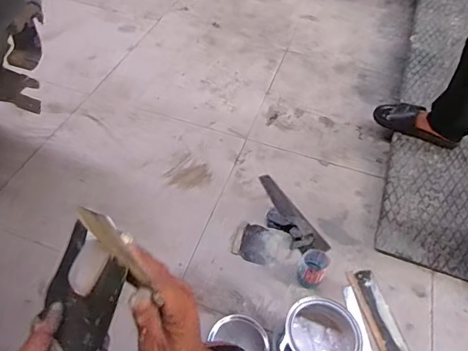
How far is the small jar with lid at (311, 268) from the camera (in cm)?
104.8
